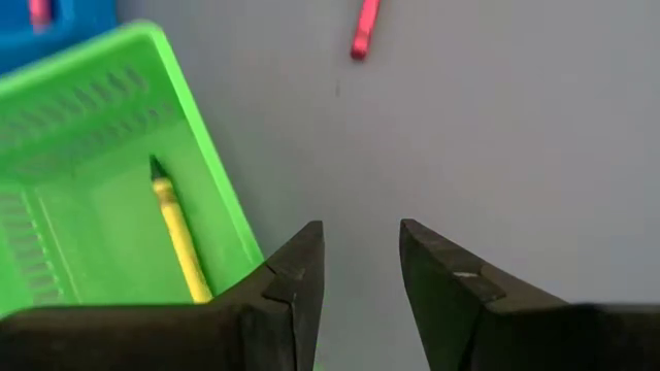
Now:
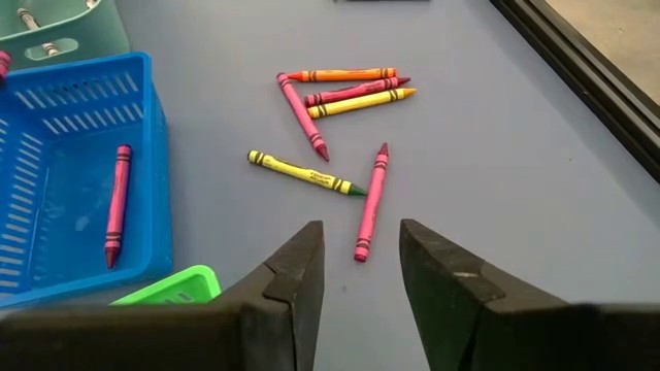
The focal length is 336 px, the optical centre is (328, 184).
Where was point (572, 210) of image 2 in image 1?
out of view
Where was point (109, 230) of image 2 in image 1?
[31, 7]
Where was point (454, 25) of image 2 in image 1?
out of view
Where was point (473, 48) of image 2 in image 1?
out of view
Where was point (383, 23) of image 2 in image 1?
out of view
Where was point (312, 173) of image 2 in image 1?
out of view
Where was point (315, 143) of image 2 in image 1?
out of view
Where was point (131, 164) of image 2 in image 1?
out of view
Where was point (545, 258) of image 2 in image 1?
[582, 54]
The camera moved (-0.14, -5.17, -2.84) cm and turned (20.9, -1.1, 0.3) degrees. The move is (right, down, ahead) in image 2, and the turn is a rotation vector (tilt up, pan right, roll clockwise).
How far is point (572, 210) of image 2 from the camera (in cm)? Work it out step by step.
Match in image 1: out of view, so can't triangulate
Depth: about 23.4 cm
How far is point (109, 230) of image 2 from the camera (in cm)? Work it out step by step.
Match in image 1: (31, 7)
Lens distortion: small
Corrected for the turn = (31, 7) rotated by (-20.9, 1.1, -0.3) degrees = (73, 146)
Shift in y = 146 - 230 = -84 px
Pixels from centre = 146 - 184 = -38 px
Depth = (focal length * move down - pixels from centre * move ahead) / shift = (336 * (-5.17) - (-38) * (-2.84)) / (-84) = (-1737.12 - 107.92) / (-84) = -1845.04 / (-84) = 22.0 cm
